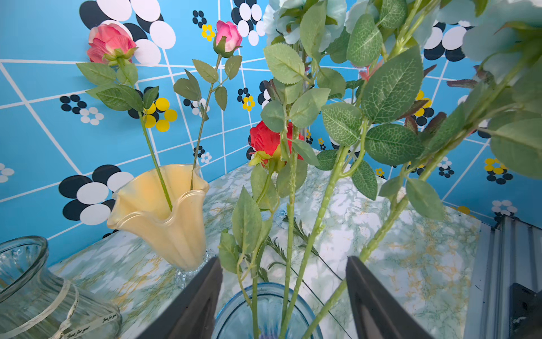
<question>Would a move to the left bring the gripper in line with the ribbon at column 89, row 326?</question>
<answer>Yes.</answer>
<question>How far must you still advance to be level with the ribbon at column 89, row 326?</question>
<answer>Roughly 8.7 centimetres.</answer>
